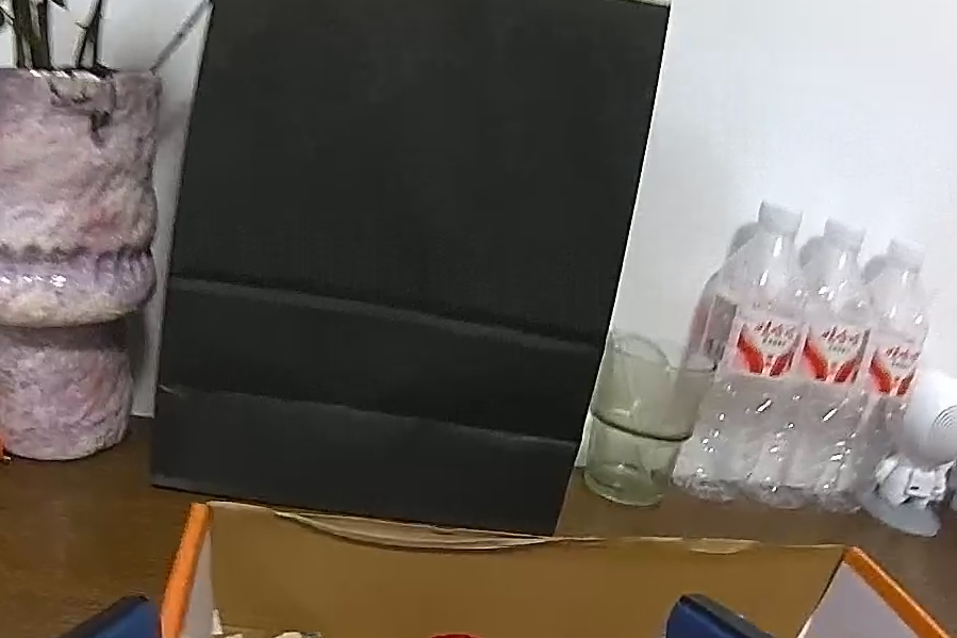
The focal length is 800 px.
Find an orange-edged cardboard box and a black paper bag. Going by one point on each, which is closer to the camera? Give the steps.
Orange-edged cardboard box: at (375, 585), depth: about 34.3 cm
Black paper bag: at (405, 205), depth: about 42.9 cm
Depths: 34.3 < 42.9
Closer to the camera: orange-edged cardboard box
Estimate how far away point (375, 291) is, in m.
0.444
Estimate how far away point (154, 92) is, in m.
0.428
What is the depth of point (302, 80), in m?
0.405
